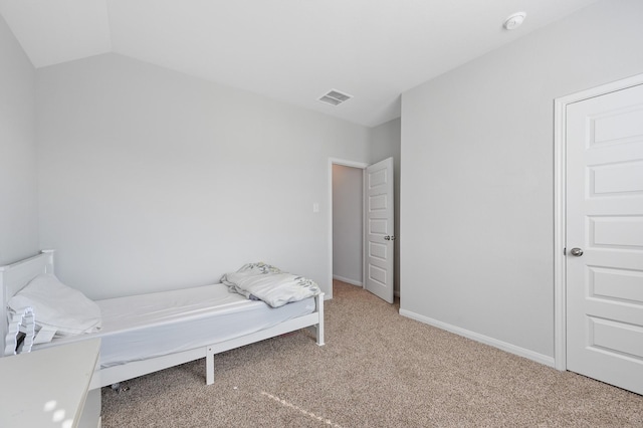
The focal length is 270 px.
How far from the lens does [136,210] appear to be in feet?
8.04

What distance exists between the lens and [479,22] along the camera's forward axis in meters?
2.03

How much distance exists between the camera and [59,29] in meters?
1.89

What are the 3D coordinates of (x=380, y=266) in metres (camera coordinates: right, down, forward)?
(0.84, 0.75, 3.83)

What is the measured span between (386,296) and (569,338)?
75.7 inches

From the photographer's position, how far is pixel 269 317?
7.09 ft

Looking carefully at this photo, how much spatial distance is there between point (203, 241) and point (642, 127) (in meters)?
3.55

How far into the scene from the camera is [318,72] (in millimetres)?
2717

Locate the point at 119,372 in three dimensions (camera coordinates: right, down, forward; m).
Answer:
(-1.21, 0.95, 1.61)

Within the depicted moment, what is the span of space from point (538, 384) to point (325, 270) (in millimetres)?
2381

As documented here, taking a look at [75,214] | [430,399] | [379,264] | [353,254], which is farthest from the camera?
[353,254]

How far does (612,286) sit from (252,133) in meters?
3.39

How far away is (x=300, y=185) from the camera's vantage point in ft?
11.5

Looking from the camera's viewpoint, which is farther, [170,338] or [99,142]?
[99,142]

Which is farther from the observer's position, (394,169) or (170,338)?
(394,169)

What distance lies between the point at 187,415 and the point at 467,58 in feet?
11.5

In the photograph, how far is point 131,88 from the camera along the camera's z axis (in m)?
2.45

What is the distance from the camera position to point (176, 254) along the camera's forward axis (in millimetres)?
2633

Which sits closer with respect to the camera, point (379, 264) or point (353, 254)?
point (379, 264)

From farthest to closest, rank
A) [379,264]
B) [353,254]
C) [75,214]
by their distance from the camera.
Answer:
[353,254] > [379,264] > [75,214]

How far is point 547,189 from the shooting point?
208 centimetres

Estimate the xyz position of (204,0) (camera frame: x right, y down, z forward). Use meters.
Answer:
(-0.79, -1.45, 1.82)

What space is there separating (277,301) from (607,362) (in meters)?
2.34
